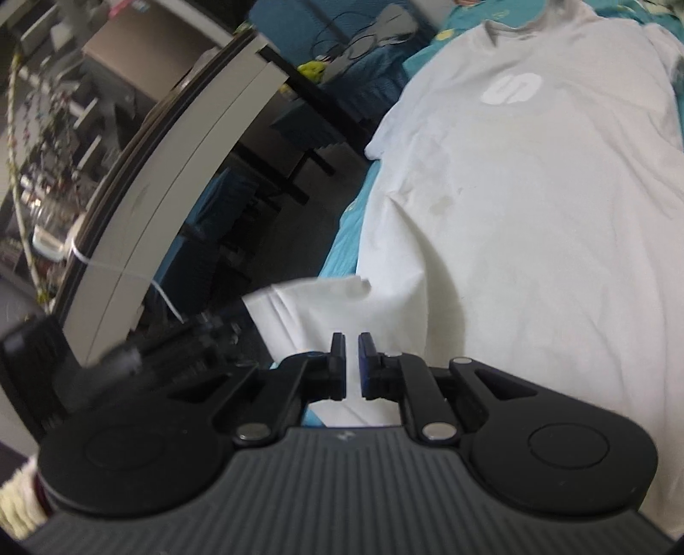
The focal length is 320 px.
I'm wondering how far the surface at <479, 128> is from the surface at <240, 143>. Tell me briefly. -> Around 54.5 inches, point to point.
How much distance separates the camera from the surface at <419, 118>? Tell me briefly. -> Looks like 17.2 inches.
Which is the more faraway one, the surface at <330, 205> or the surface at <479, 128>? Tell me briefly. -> The surface at <330, 205> lies farther out.
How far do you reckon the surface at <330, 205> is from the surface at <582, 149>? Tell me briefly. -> The distance is about 52.3 inches.
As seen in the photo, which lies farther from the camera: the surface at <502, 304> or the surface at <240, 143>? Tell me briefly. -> The surface at <240, 143>.
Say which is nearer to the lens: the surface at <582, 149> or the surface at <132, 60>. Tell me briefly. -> Closer: the surface at <582, 149>
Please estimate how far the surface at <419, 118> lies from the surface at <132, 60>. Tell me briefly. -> Roughly 79.0 inches.
